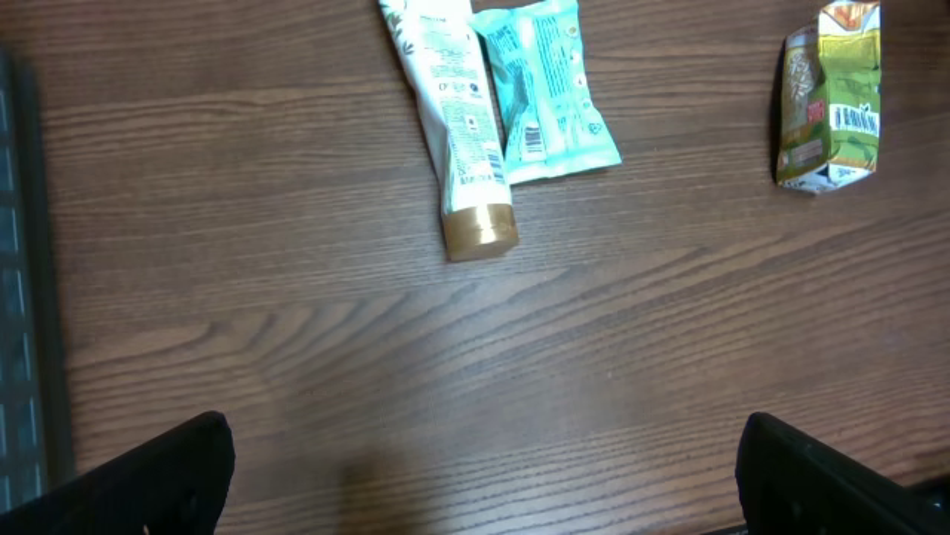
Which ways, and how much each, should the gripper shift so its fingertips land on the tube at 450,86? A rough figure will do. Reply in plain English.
2 cm left, 4 cm up and 27 cm forward in the hand's frame.
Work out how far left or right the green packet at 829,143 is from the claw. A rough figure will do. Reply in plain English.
About 25 cm right.
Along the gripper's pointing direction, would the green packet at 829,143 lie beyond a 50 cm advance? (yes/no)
no
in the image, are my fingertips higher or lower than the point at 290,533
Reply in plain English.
In the image, the fingertips appear higher than the point at 290,533.
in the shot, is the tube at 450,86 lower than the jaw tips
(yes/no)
No.
